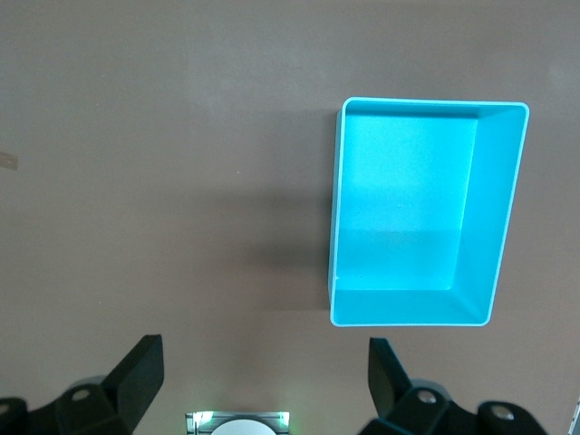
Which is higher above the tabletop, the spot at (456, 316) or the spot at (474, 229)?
It's the spot at (456, 316).
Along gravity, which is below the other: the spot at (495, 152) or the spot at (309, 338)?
The spot at (309, 338) is lower.
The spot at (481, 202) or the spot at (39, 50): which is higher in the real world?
The spot at (481, 202) is higher.
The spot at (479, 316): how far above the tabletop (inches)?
It's 3.4 inches up.
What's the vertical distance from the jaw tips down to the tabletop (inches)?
The tips are 16.1 inches up.
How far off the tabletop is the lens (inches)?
The camera is at 21.8 inches.
